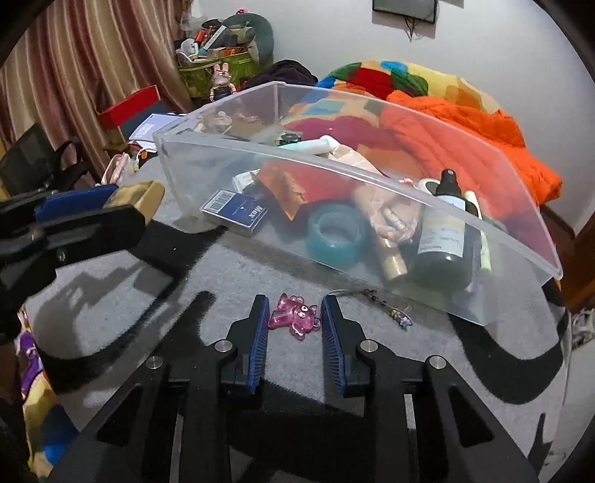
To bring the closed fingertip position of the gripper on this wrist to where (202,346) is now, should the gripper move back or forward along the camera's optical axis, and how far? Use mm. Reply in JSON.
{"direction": "back", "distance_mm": 20}

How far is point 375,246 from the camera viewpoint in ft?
0.36

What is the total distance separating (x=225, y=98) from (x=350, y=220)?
0.489ft

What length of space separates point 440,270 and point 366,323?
50 mm

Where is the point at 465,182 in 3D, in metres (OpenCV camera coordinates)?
(0.182, -0.068, 0.185)

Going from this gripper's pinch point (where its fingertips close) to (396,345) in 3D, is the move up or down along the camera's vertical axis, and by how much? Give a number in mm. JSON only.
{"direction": "down", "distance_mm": 19}

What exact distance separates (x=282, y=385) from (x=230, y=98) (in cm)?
21.0

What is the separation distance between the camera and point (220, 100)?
0.15 meters

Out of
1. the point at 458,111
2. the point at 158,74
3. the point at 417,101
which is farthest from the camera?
the point at 158,74

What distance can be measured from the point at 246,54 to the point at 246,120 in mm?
1658

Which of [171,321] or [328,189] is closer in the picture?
[328,189]

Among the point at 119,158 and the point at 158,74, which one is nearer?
the point at 119,158

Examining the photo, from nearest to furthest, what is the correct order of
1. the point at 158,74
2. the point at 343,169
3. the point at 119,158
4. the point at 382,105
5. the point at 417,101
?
1. the point at 343,169
2. the point at 382,105
3. the point at 417,101
4. the point at 119,158
5. the point at 158,74

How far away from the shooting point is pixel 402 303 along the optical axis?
127 millimetres

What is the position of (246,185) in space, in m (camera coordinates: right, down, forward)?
(-0.024, -0.033, 0.117)

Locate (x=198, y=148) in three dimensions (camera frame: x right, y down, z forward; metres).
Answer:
(-0.051, -0.053, 0.110)

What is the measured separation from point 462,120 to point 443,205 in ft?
1.68

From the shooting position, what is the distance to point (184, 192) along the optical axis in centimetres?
15.0

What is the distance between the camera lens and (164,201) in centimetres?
18.5

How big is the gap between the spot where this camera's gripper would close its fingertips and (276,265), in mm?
31

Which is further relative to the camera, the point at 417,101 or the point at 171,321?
the point at 417,101

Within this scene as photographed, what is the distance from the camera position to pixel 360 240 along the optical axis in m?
0.11

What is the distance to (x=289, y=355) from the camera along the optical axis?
10.9 cm

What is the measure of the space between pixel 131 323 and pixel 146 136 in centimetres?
82.4

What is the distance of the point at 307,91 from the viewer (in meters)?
0.20

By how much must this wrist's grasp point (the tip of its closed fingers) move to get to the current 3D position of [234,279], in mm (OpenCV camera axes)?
(-37, -16, 10)

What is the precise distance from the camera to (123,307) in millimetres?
120
